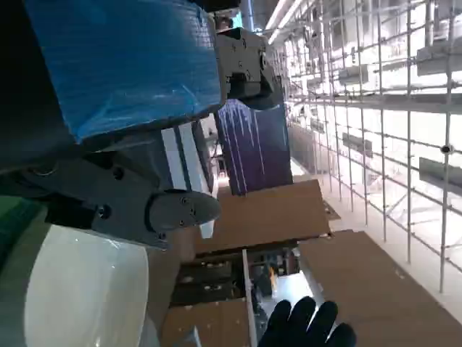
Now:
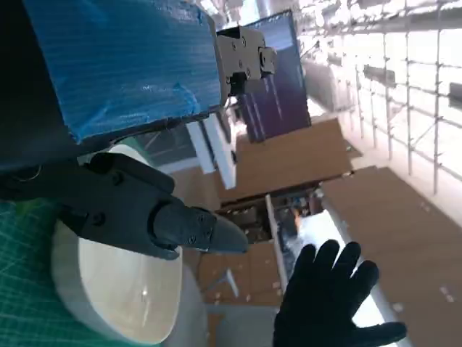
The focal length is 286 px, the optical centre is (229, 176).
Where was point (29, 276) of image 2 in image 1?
out of view
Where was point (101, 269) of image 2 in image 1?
[51, 313]
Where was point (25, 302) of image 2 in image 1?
out of view
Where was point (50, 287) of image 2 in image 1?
out of view
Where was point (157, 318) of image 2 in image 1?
out of view
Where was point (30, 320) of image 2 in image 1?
out of view
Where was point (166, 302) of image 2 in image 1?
out of view
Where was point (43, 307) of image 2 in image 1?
out of view
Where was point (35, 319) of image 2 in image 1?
out of view
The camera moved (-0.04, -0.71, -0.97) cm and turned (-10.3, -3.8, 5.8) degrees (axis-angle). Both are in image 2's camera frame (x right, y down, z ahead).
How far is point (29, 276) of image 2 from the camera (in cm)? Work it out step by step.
Match in image 1: out of view, so can't triangulate
Depth ≈ 24.5 cm
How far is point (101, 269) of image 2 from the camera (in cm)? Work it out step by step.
Match in image 1: (51, 313)
Lens distortion: small
Corrected for the turn = (51, 313) rotated by (10.3, 3.8, -5.8) degrees = (98, 265)
Shift in y = 265 - 269 = -4 px, too small to triangulate
Depth ≈ 34.4 cm
